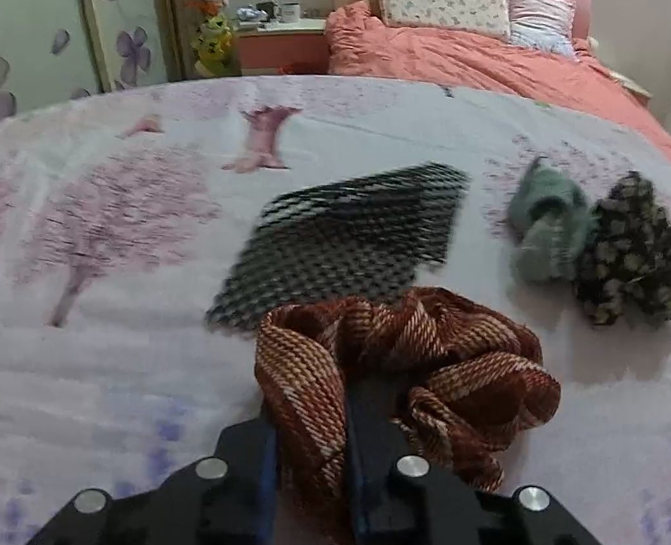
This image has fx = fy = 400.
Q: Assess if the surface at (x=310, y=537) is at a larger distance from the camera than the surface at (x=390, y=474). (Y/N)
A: Y.
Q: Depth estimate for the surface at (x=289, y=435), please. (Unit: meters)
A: 0.093
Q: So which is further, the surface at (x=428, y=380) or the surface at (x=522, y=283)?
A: surface at (x=522, y=283)
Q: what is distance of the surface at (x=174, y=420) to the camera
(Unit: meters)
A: 0.125
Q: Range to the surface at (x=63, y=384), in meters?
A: 0.129
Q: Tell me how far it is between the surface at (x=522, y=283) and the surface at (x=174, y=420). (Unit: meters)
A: 0.166
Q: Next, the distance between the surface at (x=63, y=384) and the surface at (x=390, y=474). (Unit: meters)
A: 0.134
